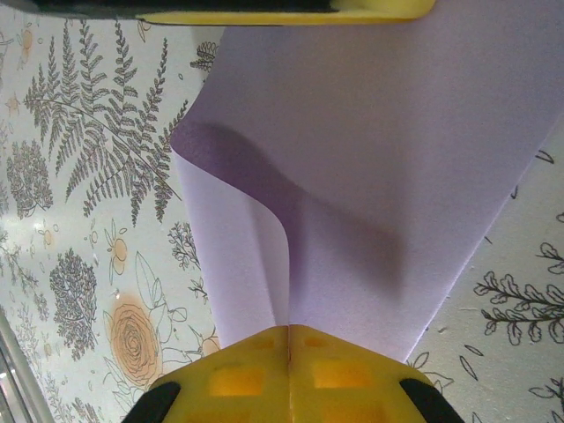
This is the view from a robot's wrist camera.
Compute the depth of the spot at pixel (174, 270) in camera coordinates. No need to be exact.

Close to 14 cm.

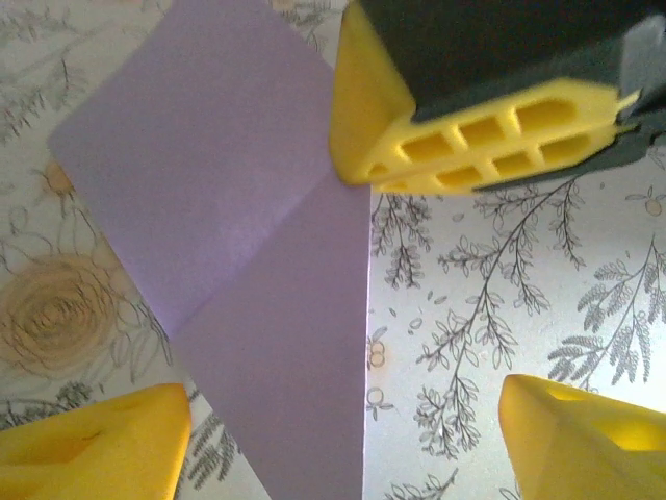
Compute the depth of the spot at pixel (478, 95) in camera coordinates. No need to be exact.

Close to 7 cm.

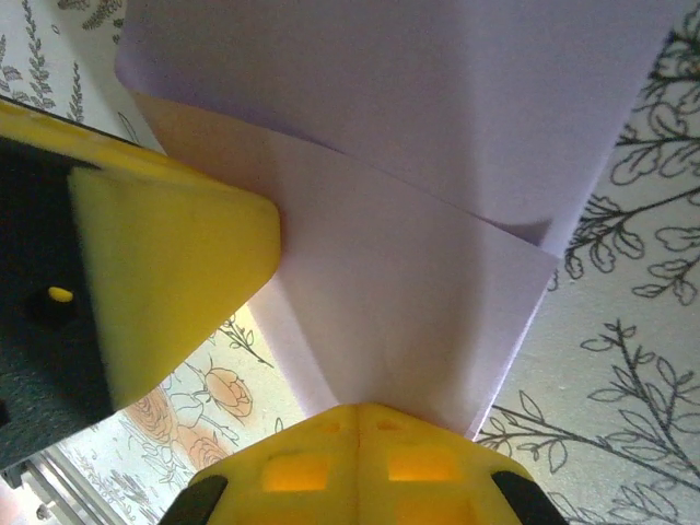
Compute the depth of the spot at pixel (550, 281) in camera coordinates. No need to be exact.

Close to 6 cm.

